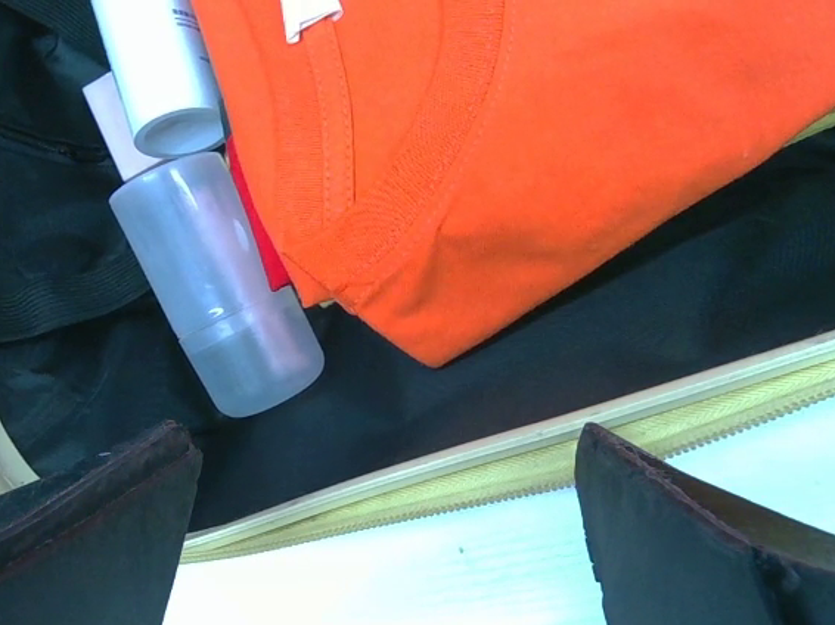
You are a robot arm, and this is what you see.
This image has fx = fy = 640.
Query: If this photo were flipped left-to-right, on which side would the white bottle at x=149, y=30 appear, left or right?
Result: Right.
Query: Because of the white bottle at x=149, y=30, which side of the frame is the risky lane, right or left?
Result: Left.
